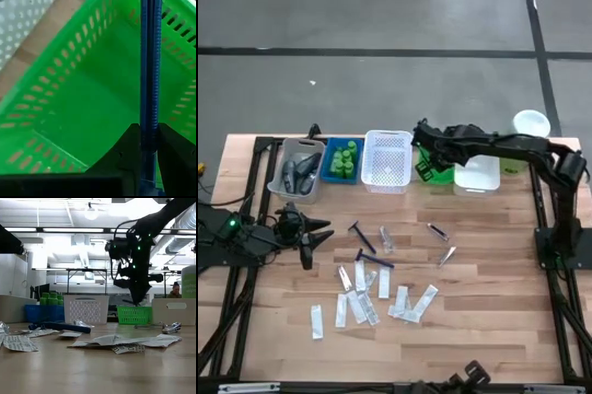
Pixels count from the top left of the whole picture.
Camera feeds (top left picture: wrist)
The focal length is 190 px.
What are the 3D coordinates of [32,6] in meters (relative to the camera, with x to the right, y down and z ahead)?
(-0.042, -0.061, 0.136)

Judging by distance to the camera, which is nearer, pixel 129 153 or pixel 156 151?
pixel 129 153

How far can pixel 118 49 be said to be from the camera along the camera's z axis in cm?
16.8

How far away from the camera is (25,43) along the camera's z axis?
16.9cm

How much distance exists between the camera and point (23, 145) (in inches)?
5.54

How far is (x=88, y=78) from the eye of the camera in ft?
0.55

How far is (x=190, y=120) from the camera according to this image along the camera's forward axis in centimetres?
13.8

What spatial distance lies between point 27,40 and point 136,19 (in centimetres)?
9.2

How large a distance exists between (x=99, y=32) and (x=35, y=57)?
0.187ft

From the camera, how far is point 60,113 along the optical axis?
166 millimetres

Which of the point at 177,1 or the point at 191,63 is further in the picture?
the point at 191,63

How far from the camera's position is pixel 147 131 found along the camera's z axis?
9.3 centimetres

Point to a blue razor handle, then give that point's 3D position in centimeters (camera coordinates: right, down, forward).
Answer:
(150, 68), at (2.5, -1.4, 8.9)

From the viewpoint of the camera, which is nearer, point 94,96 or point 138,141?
point 138,141

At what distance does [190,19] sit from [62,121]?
12.5 centimetres

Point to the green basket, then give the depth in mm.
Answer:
(57,117), 166 mm

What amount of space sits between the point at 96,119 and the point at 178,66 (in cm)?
8.9

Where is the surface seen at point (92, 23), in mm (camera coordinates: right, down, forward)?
(-3, -50, 132)

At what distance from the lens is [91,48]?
0.534 feet
